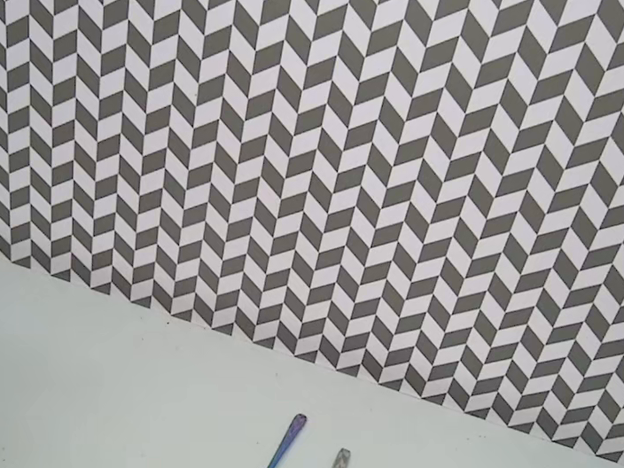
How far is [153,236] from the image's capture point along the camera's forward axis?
63.9 centimetres

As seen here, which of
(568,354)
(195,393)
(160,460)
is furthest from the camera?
(568,354)

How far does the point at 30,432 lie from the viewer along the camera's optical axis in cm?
45.2

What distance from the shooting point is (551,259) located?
58.0cm

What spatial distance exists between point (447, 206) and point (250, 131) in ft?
0.651

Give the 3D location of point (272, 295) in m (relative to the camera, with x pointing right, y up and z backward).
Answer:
(-0.042, -0.066, -0.638)

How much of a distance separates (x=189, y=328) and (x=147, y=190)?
0.145 meters

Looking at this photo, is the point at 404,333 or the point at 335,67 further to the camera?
the point at 404,333

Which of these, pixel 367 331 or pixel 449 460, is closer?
pixel 449 460

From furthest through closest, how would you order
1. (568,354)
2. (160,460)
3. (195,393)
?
(568,354)
(195,393)
(160,460)

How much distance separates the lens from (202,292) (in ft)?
2.133

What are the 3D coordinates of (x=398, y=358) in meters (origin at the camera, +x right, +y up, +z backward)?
(0.094, -0.129, -0.637)

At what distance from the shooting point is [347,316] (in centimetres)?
63.2

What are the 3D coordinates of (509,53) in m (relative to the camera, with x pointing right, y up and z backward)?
(0.164, 0.136, -0.530)

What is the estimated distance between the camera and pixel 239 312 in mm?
650

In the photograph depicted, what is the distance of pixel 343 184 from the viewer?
0.590 metres

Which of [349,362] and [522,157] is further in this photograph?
[349,362]

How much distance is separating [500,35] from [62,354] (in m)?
0.469

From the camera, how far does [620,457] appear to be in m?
0.633

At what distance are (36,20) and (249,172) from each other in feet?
0.788

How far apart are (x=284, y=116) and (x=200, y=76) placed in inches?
3.40

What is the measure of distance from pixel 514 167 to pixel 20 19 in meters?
0.480

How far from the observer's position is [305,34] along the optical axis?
550 mm
